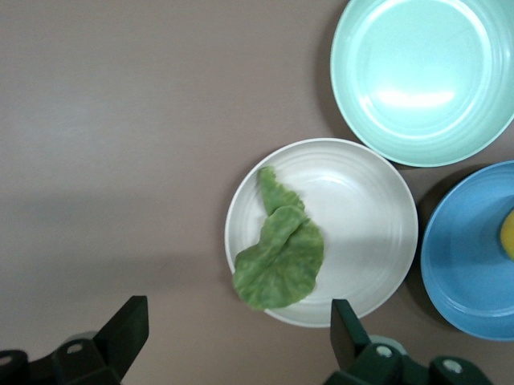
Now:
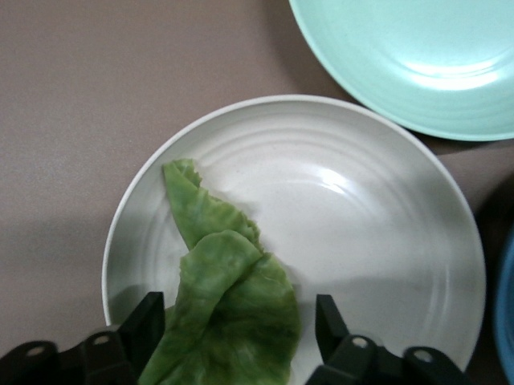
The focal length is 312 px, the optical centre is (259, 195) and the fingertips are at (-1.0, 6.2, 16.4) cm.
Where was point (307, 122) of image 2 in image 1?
[335, 150]
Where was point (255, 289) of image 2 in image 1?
[303, 236]
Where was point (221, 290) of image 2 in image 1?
[287, 236]
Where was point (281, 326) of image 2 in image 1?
[313, 258]
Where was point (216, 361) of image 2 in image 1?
[278, 273]
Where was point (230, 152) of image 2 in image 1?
[292, 163]
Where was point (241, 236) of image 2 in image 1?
[297, 208]
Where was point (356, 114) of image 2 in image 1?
[361, 149]
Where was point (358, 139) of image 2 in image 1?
[361, 160]
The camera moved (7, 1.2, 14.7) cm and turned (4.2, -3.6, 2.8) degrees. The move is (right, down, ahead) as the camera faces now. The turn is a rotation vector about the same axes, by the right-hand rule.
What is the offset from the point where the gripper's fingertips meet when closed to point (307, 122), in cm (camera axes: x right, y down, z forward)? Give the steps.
Match in image 1: (335, 150)
Lens distortion: small
Corrected for the turn = (335, 150) rotated by (-4.2, 3.6, -2.8) degrees = (354, 168)
Disparity in x = 354 - 307 = 47 px
Pixels from centre = 354 - 259 = 95 px
Depth = (focal length × move right - pixels from centre × move ahead) / disparity = (312 × 7 - 95 × 14.7) / 47 = (2184 - 1396.5) / 47 = 787.5 / 47 = 16.8 cm
Right of the camera = (x - centre x) × depth / focal length = (307 - 259) × 16.8 / 312 = 2.6 cm
Down from the camera = (y - centre y) × depth / focal length = (122 - 195) × 16.8 / 312 = -3.9 cm
From the fingertips = (right, down, depth) - fingertips = (2.6, -3.9, 16.8) - (-1.0, 6.2, 16.4) = (3.6, -10.1, 0.4) cm
Would the fingertips close on that exact spot? no
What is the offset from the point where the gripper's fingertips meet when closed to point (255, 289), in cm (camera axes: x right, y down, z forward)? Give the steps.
Match in image 1: (303, 236)
Lens distortion: small
Corrected for the turn = (303, 236) rotated by (-4.2, 3.6, -2.8) degrees = (326, 257)
Disparity in x = 326 - 255 = 71 px
Pixels from centre = 326 - 259 = 67 px
Depth = (focal length × move right - pixels from centre × move ahead) / disparity = (312 × 7 - 67 × 14.7) / 71 = (2184 - 984.9) / 71 = 1199.1 / 71 = 16.9 cm
Right of the camera = (x - centre x) × depth / focal length = (255 - 259) × 16.9 / 312 = -0.2 cm
Down from the camera = (y - centre y) × depth / focal length = (289 - 195) × 16.9 / 312 = 5.1 cm
From the fingertips = (right, down, depth) - fingertips = (-0.2, 5.1, 16.9) - (-1.0, 6.2, 16.4) = (0.8, -1.1, 0.5) cm
Would the fingertips close on that exact spot? maybe
